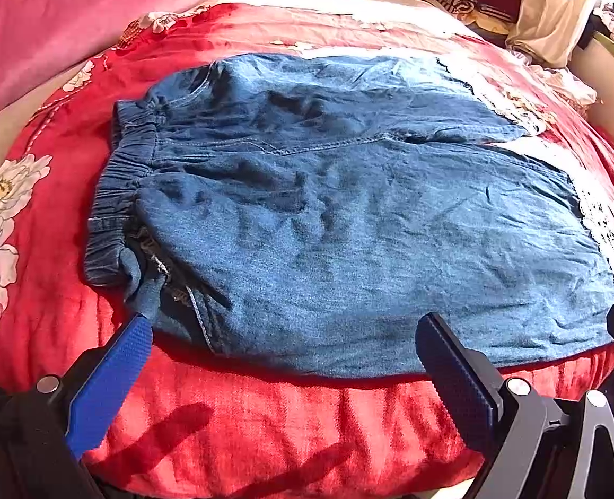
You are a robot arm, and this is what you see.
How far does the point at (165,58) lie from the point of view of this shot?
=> around 34.8cm
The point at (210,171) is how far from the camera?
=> around 22.5cm
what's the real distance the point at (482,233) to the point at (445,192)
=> around 4.5cm
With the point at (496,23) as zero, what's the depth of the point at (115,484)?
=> around -109.6cm
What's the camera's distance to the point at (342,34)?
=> around 48.5cm
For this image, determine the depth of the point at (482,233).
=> around 22.3cm
